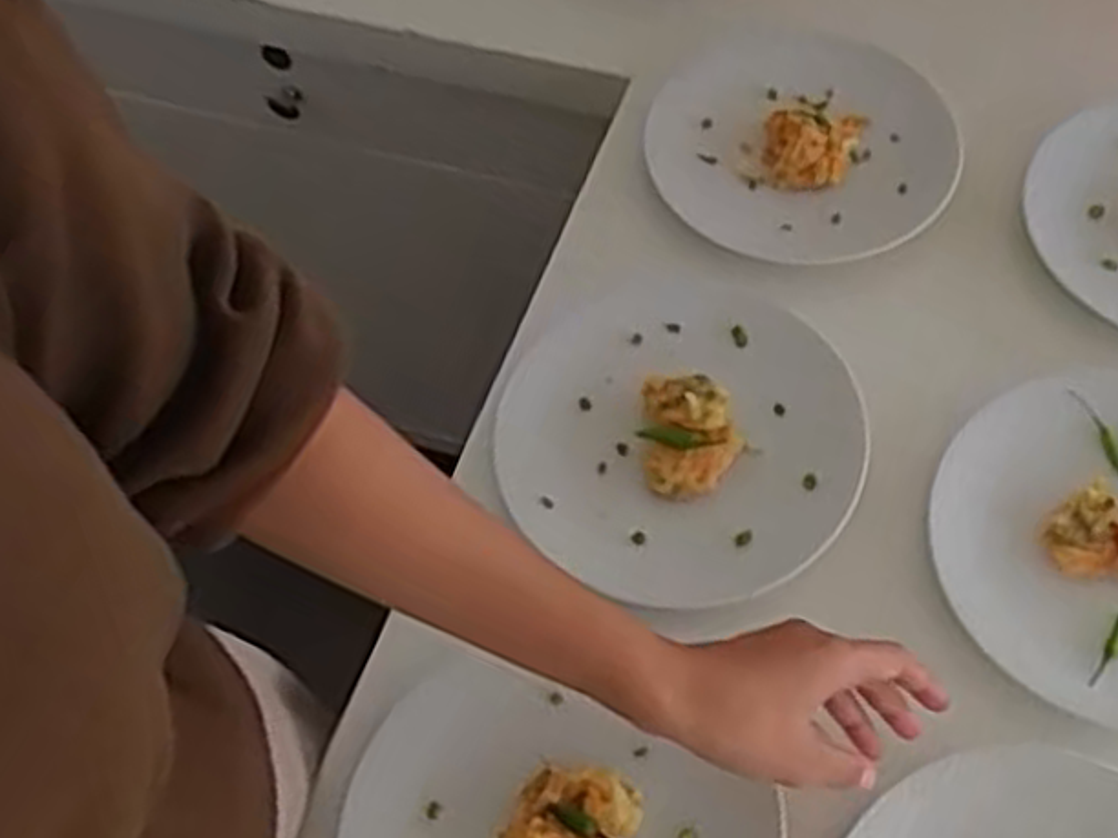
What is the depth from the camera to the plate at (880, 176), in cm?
82.6
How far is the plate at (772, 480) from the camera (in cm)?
70.2
